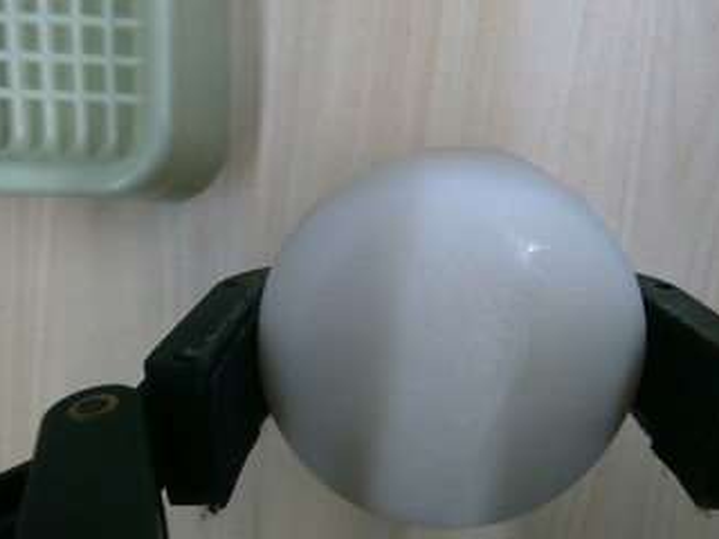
Looking at the white ball at (450,337) and point (702,55), the camera sits closer to the white ball at (450,337).
Along the camera's viewing axis, point (297,266) is seventy-seven millimetres out.
Point (329,414) lies at a distance from the white ball at (450,337) of about twenty-three millimetres.
Straight-line distance, point (506,178) to point (297,266): thirty-five millimetres.
